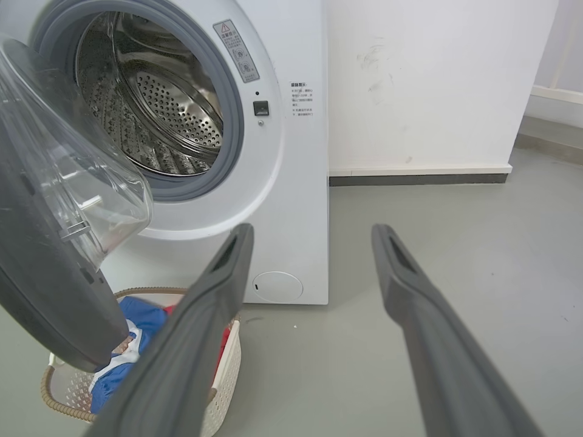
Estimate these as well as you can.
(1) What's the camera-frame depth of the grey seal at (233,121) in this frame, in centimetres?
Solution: Looks like 47.4 cm.
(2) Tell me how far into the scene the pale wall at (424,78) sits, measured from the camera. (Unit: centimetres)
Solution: 92.0 cm from the camera.
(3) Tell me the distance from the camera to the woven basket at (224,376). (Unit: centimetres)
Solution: That's 46.6 cm.
